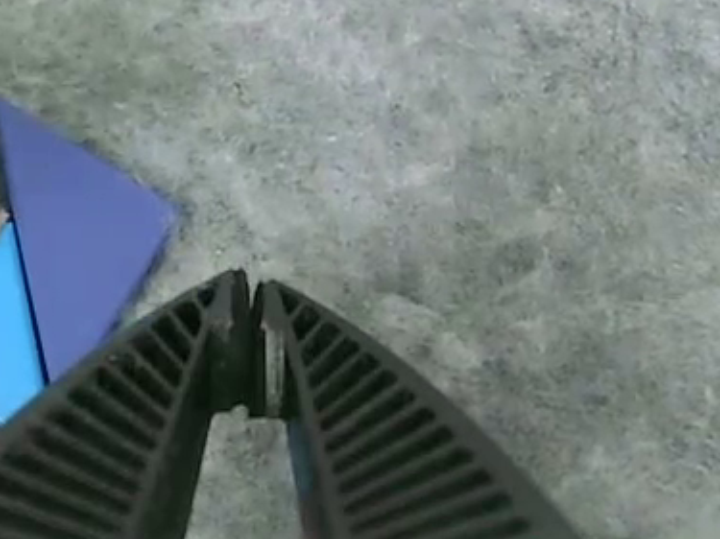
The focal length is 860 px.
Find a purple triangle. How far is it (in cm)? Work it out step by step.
Position in the image: (91, 225)
Edge pixels: (19, 240), (172, 209)
Size in pixels = sqrt((172 - 19)^2 + (240 - 209)^2) = 156 px
Real size ≈ 3.1 cm
Distance = focal length * real size / size in pixels = 860 * 3.1 / 156 = 17.1 cm
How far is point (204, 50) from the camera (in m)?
0.208
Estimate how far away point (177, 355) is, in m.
0.116
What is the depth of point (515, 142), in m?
0.217
